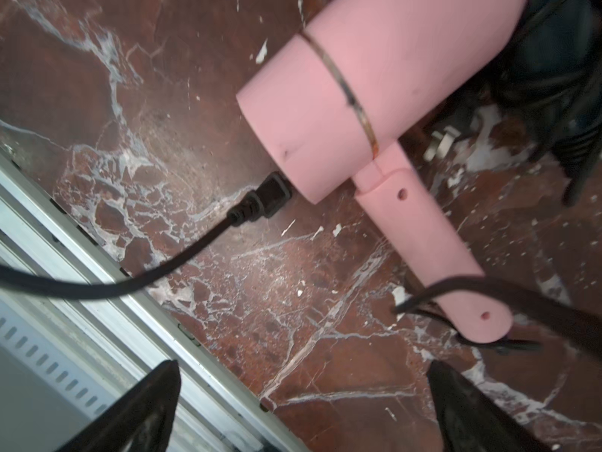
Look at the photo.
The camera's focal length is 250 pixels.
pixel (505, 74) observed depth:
131 mm
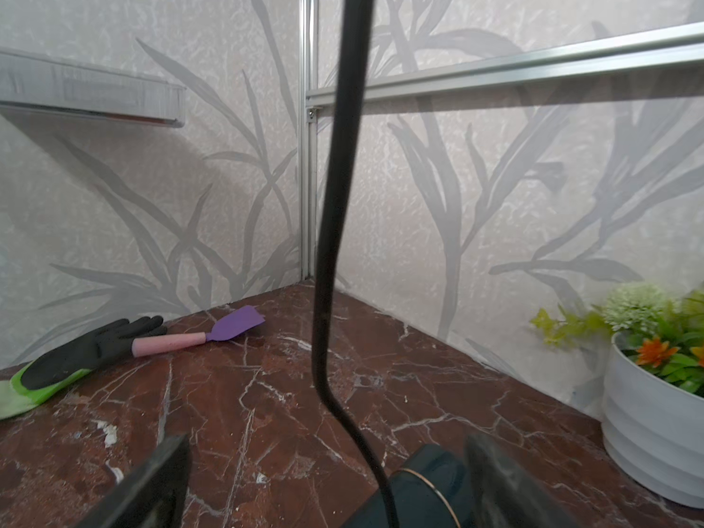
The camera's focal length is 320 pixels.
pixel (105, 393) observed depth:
388 mm
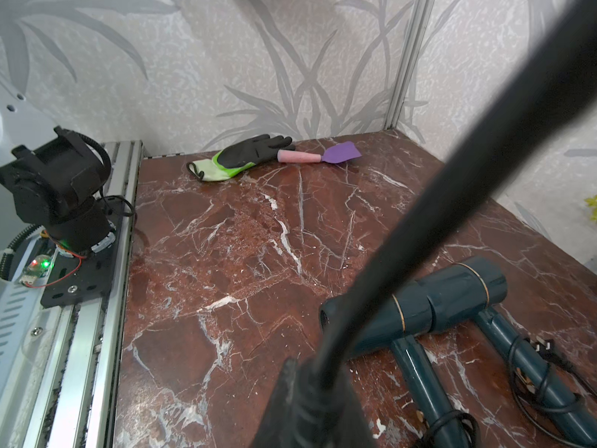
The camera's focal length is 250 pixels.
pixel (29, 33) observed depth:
470 mm
